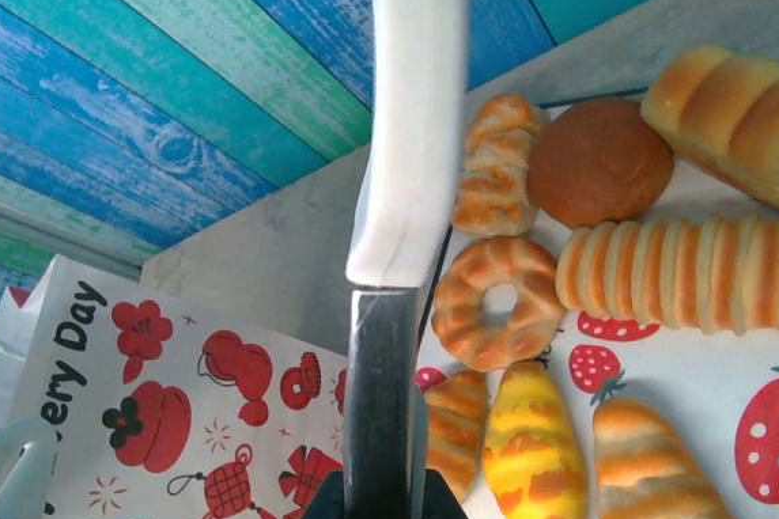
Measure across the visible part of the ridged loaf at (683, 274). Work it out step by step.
Actual size ~ 6.1 cm
Endpoints: (683, 220), (683, 326)
Apparent size = 326 - 220 = 106 px
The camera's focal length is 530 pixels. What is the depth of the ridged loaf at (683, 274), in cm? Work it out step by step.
Depth = focal length * actual size / apparent size = 530 * 6.1 / 106 = 30.5 cm
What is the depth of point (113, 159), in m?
0.67
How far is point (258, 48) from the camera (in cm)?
50.3
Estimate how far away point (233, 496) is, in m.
0.36
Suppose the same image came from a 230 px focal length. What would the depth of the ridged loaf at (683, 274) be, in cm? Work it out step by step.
Depth = focal length * actual size / apparent size = 230 * 6.1 / 106 = 13.2 cm
